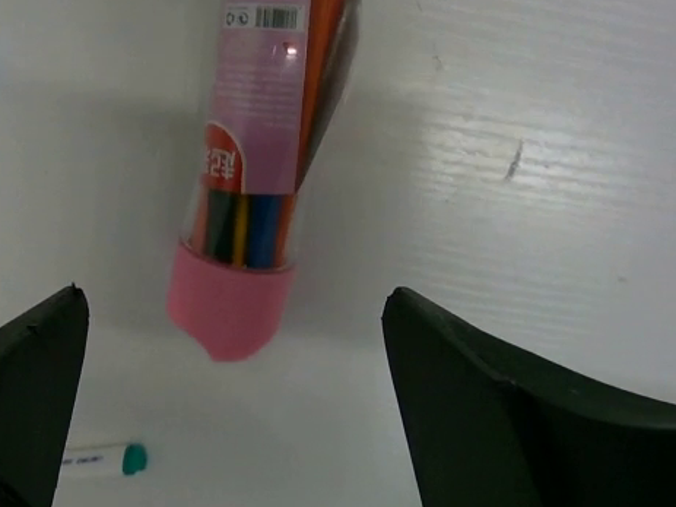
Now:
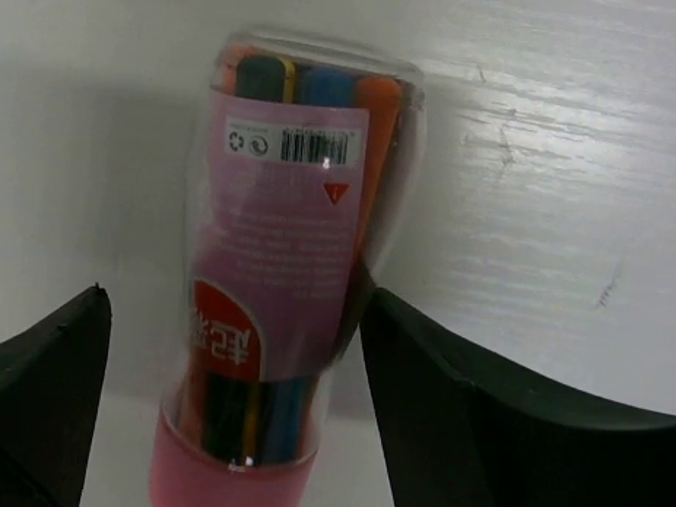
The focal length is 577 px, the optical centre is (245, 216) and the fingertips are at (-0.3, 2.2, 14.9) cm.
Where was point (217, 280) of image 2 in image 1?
[216, 118]
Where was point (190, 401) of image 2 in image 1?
[199, 218]
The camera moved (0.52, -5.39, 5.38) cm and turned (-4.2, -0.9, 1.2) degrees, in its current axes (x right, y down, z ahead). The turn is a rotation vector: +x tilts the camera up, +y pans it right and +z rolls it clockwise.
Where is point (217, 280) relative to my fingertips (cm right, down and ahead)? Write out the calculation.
Match in image 1: (216, 118)
Lens distortion: small
With the camera's turn undone = (216, 118) rotated by (4.2, 0.9, -1.2) degrees = (222, 74)
Disparity in y = 74 - 280 = -206 px
Pixels from centre = 74 - 216 = -142 px
Depth = (focal length · move down - pixels from centre · move ahead) / disparity = (577 · (-5.39) - (-142) · 5.38) / (-206) = (-3110.03 - (-763.96)) / (-206) = -2346.07 / (-206) = 11.4 cm
Right of the camera = (x - centre x) · depth / focal length = (217 - 245) · 11.4 / 577 = -0.6 cm
Down from the camera = (y - centre y) · depth / focal length = (280 - 216) · 11.4 / 577 = 1.3 cm
Offset = (right, down, depth) - fingertips = (-0.6, 1.3, 11.4) - (-0.3, 2.2, 14.9) = (-0.3, -0.9, -3.5) cm
If I closed now, would that point be between the fingertips? no
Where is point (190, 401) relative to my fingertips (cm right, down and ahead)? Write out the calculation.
Match in image 1: (199, 218)
Lens distortion: small
With the camera's turn undone = (199, 218) rotated by (4.2, 0.9, -1.2) degrees = (208, 177)
Disparity in y = 177 - 401 = -224 px
Pixels from centre = 177 - 216 = -39 px
Depth = (focal length · move down - pixels from centre · move ahead) / disparity = (577 · (-5.39) - (-39) · 5.38) / (-224) = (-3110.03 - (-209.82)) / (-224) = -2900.21 / (-224) = 12.9 cm
Right of the camera = (x - centre x) · depth / focal length = (190 - 245) · 12.9 / 577 = -1.2 cm
Down from the camera = (y - centre y) · depth / focal length = (401 - 216) · 12.9 / 577 = 4.1 cm
Offset = (right, down, depth) - fingertips = (-1.2, 4.1, 12.9) - (-0.3, 2.2, 14.9) = (-0.9, 1.9, -2.0) cm
If I closed now, would that point be between the fingertips? maybe
